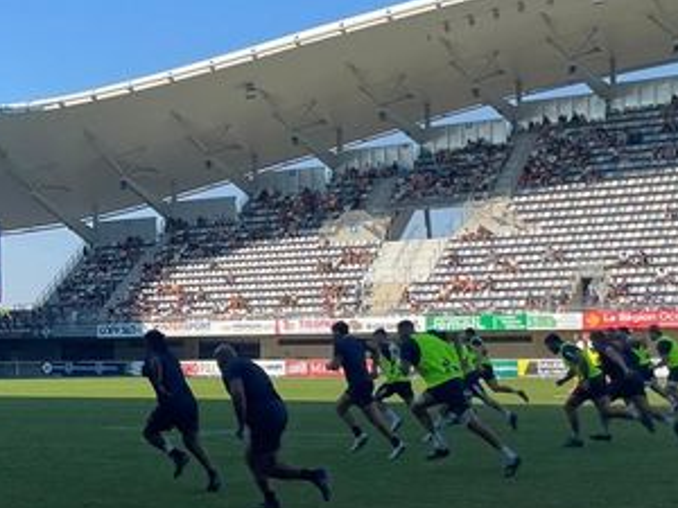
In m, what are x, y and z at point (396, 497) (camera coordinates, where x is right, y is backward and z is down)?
(0.55, -12.04, 2.35)

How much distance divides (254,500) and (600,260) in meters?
38.9

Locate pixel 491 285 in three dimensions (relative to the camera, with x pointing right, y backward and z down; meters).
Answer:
(6.18, -50.77, 1.28)

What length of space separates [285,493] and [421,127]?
4911cm

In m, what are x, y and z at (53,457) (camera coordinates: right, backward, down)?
(-3.84, -16.75, 2.73)

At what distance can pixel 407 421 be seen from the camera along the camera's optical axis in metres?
23.1

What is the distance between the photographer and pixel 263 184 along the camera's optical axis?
66.0 m

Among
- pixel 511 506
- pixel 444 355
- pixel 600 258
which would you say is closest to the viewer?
pixel 511 506

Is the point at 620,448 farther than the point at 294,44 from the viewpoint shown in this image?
No

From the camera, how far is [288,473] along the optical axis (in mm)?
10978

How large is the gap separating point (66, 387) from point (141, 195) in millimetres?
23547

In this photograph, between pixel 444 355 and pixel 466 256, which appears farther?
pixel 466 256

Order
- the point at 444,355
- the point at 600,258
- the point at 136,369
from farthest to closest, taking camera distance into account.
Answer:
the point at 136,369, the point at 600,258, the point at 444,355

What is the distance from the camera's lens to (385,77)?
55.8 m

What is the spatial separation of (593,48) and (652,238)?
30.2 ft

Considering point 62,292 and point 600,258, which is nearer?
point 600,258

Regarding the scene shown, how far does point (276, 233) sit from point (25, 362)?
14.1 metres

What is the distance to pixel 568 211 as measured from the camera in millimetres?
52391

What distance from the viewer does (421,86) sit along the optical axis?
57303mm

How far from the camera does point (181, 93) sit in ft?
184

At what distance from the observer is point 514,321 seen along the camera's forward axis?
4798cm

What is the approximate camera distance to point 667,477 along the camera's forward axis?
13.5 m

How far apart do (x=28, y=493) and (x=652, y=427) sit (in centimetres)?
949
